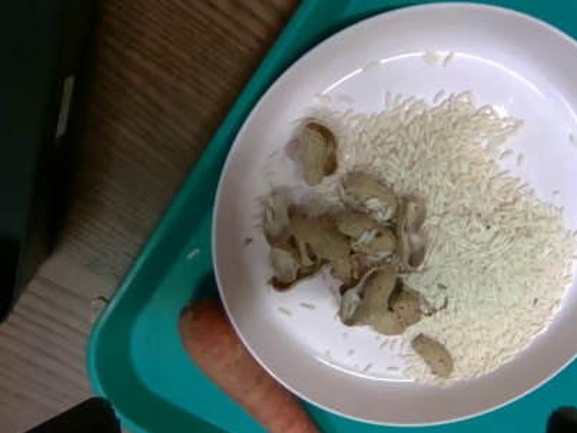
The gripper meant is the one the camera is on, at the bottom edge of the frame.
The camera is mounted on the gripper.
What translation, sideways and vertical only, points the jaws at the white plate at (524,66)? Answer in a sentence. Shift 76mm to the right and 60mm up.
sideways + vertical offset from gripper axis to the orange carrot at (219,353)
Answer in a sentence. Move 49mm to the left and 52mm down.
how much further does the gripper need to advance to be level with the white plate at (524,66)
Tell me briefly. Estimated 130mm.
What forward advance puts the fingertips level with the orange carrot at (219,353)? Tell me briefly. The orange carrot at (219,353): 90mm.
